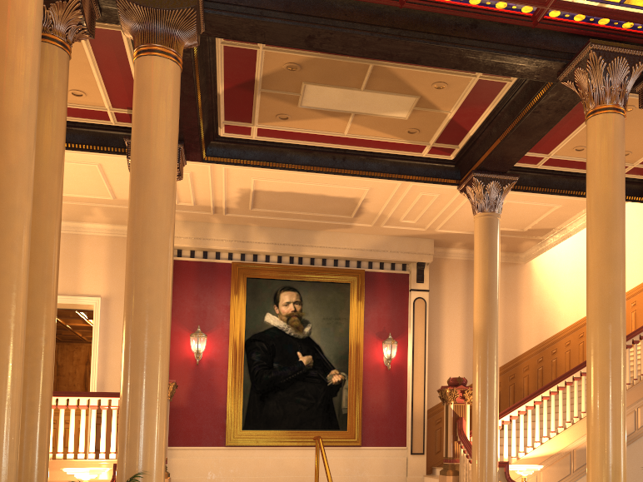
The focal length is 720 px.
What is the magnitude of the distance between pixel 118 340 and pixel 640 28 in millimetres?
10236

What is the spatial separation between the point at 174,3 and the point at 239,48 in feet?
5.35

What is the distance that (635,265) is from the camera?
1553cm

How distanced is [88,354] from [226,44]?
512 inches

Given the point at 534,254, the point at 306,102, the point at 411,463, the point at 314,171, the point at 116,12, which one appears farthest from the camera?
the point at 534,254

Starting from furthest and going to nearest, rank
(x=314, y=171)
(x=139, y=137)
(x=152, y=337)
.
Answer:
(x=314, y=171) > (x=139, y=137) > (x=152, y=337)

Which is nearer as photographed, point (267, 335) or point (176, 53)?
point (176, 53)

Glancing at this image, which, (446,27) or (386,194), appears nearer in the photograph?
(446,27)

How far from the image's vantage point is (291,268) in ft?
46.7

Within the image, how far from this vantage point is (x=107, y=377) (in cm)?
1356

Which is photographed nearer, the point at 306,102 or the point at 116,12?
the point at 116,12

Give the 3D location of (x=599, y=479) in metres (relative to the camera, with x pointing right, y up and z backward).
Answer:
(2.43, -2.03, -5.84)

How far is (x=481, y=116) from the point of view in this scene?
8.92m

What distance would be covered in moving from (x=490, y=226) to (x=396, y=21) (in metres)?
3.65

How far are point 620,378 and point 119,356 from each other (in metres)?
9.96

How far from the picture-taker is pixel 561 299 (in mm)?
15091

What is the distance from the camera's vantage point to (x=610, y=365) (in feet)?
19.9

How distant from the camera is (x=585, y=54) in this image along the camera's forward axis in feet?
22.2

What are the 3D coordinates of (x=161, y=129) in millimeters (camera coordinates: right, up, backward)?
(-1233, 825, -6099)

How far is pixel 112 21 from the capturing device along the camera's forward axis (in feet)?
22.7

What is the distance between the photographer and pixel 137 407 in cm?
550

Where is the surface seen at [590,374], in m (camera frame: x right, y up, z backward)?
(2.40, -1.15, -6.17)

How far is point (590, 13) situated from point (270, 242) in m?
8.22
